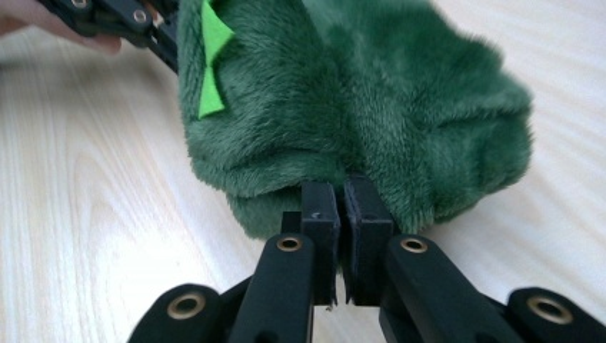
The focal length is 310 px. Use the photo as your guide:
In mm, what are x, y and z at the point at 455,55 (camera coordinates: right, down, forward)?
(54, -41, 108)

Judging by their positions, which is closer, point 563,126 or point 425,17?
point 425,17

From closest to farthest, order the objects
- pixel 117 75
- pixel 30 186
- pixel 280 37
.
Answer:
1. pixel 280 37
2. pixel 30 186
3. pixel 117 75

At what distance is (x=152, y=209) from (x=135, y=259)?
0.089 feet

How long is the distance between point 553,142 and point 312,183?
0.480ft

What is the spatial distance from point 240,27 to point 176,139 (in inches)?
4.61

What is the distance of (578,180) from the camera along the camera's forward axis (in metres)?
0.15

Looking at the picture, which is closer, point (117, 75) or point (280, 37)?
point (280, 37)

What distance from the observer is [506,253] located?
13.3 centimetres

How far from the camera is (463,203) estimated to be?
11.3 centimetres

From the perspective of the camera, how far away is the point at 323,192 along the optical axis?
0.291 ft

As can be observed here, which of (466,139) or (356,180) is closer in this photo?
(356,180)

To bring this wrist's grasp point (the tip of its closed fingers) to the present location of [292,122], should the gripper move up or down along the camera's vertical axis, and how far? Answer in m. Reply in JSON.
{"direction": "up", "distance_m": 0.025}

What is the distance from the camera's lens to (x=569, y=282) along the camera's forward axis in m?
0.12

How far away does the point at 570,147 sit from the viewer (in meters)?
0.16

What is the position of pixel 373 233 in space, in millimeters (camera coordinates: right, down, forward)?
(17, 15, 74)

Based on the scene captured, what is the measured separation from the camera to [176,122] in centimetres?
20.1

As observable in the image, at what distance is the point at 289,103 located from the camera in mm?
113

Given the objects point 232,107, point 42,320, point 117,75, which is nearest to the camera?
point 232,107

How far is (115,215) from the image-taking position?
0.17 m

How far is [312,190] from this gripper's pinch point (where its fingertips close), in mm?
23

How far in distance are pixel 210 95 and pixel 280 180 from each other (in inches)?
1.69

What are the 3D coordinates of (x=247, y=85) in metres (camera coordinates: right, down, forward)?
(-0.020, -0.032, 0.114)

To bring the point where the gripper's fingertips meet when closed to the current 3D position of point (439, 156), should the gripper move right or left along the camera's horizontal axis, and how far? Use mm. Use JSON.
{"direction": "right", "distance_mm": 43}

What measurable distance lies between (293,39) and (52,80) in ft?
0.82

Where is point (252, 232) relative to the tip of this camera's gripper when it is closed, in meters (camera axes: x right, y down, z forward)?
(-0.027, 0.016, 0.002)
